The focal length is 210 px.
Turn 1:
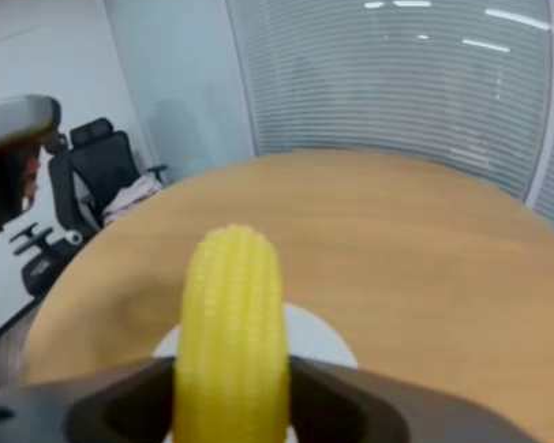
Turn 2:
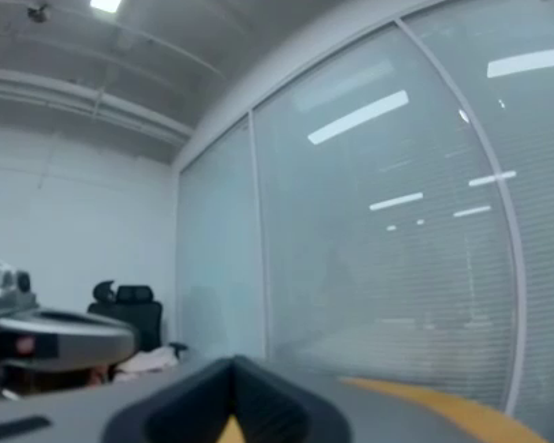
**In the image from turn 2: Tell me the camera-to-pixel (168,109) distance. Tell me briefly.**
I'd estimate 2303 mm.

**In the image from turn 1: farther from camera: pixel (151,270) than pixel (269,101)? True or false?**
false

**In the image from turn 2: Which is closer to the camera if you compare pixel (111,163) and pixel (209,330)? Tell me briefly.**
Pixel (209,330) is in front.

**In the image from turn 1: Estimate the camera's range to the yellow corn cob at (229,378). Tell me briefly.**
The depth is 62 mm.

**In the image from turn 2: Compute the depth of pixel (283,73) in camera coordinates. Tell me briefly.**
I'd say 1317 mm.

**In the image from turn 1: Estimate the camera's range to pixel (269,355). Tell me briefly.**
It's 71 mm away.

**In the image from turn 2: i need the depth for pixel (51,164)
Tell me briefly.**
Estimated at 1226 mm.

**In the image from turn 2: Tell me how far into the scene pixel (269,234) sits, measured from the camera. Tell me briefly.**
Maybe 1133 mm.

